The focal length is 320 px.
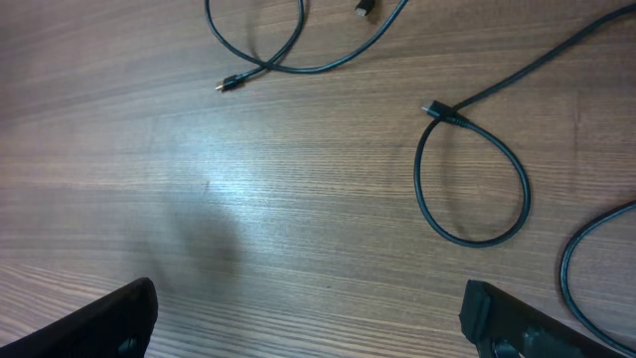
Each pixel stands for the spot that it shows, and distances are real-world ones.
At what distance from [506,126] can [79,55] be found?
63.1cm

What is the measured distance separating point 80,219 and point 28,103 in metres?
0.262

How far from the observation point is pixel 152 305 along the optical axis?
94 mm

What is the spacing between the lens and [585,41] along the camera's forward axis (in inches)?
11.41

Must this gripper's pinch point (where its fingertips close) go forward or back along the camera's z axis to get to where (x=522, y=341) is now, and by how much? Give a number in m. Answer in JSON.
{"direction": "back", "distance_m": 0.023}

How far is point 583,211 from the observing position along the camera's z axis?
26.7 cm

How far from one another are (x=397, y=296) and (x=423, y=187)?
4.20 inches

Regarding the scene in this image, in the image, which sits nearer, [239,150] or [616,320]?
[616,320]

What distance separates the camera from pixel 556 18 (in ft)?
0.988

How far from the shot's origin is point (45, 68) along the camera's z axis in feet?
1.811

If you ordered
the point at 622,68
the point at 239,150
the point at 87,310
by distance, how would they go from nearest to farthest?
the point at 87,310
the point at 622,68
the point at 239,150

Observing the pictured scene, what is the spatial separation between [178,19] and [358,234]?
0.404 meters

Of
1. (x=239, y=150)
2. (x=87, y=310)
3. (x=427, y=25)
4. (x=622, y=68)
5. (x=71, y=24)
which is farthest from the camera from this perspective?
(x=71, y=24)

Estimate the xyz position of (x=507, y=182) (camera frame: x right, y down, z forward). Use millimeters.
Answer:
(174, 4, 289)

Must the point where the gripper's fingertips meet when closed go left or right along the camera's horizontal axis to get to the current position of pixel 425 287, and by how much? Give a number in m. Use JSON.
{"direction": "right", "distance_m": 0.102}

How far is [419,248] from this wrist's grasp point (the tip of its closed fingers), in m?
0.233

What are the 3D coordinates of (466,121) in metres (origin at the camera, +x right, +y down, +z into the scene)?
(0.145, -0.054, 0.306)

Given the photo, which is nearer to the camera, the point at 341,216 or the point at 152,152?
the point at 341,216

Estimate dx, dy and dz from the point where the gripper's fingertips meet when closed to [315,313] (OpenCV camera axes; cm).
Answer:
(0.1, 10.1, 22.9)

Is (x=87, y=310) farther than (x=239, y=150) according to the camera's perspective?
No

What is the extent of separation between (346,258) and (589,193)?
218mm

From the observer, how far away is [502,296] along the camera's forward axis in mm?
81

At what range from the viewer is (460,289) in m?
0.286

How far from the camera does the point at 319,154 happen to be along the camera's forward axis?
354 millimetres

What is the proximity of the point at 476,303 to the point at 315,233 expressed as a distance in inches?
9.98

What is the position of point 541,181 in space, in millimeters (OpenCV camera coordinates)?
(199, 3, 281)

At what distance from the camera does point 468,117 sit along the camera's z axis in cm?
31.0
